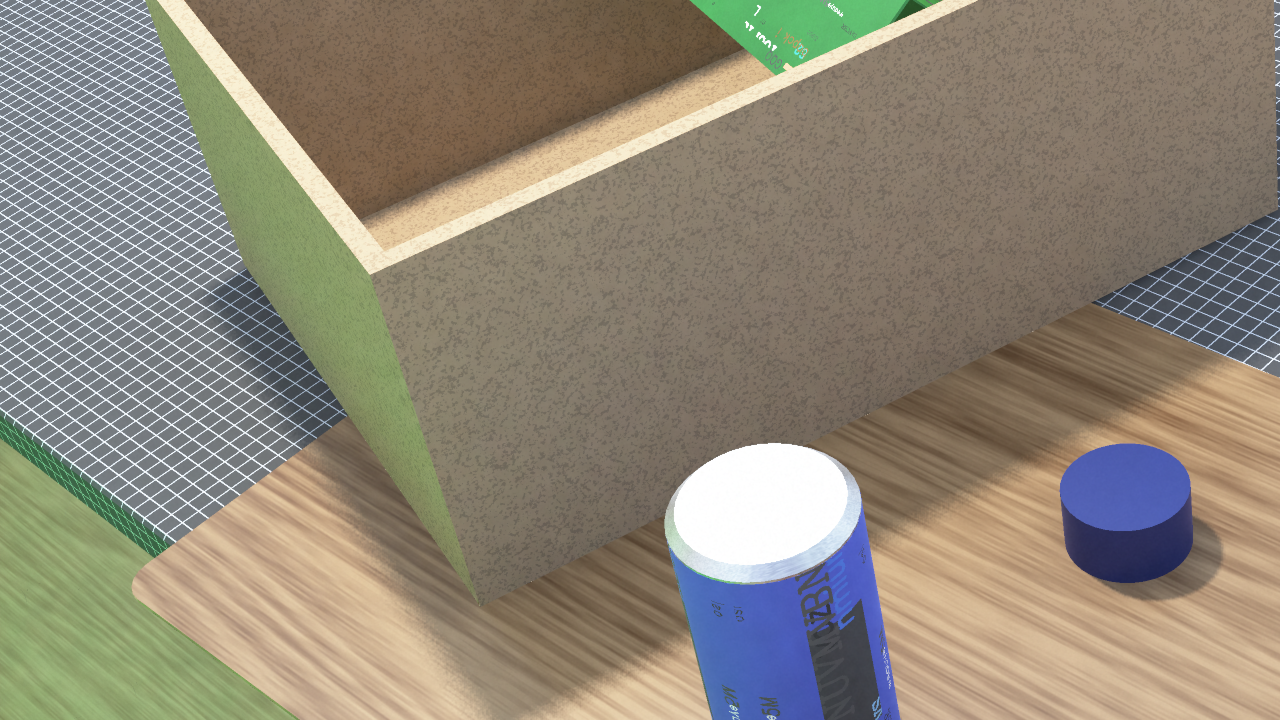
Now find how far pixel (1141, 256) is from the cylinder at pixel (1127, 512). Roughly is fine. Tell me briefly.
Answer: About 0.18 m.
How far does the cylinder at pixel (1127, 512) lie from the point of view of this shot? Roughly is fine. Tell me briefly.
Answer: Looks like 0.84 m.
I need to know if the can at pixel (780, 588) is closer than 0.4 m to the camera.
Answer: Nope.
how far is it the can at pixel (780, 588) to pixel (508, 562)
Roughly is fine. Tell me briefly.
Answer: About 0.21 m apart.
What distance separates pixel (702, 456) from the camera? Roughly is fine. Tell me briefly.
Answer: About 0.93 m.
Checking: how far is pixel (783, 176) from my camera right now? Roughly is fine. Answer in a sentence.
Answer: The depth is 0.87 m.
Can you tell me whether pixel (508, 562) or pixel (25, 118) is closer to the camera? Answer in a sentence.
Answer: It's pixel (508, 562).
